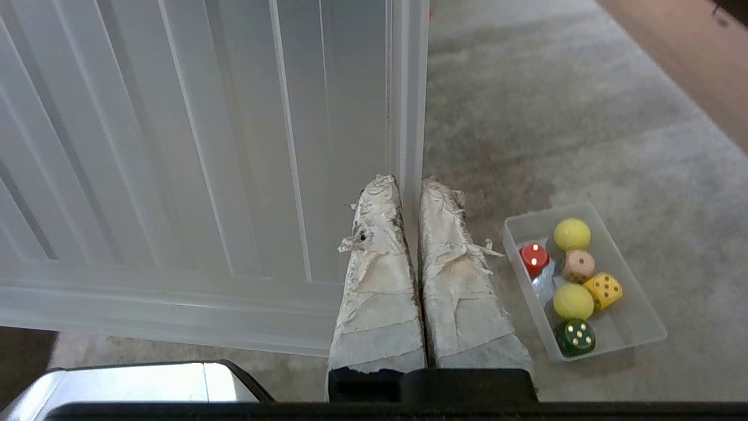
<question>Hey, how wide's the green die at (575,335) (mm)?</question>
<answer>60 mm</answer>
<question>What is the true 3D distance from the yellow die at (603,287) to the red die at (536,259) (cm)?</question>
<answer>12.0 cm</answer>
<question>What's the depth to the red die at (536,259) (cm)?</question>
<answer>69.3 cm</answer>
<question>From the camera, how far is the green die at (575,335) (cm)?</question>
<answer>62.6 cm</answer>
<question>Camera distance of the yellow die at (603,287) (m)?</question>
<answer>0.660 m</answer>
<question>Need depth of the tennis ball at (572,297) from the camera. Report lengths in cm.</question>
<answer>65.4 cm</answer>
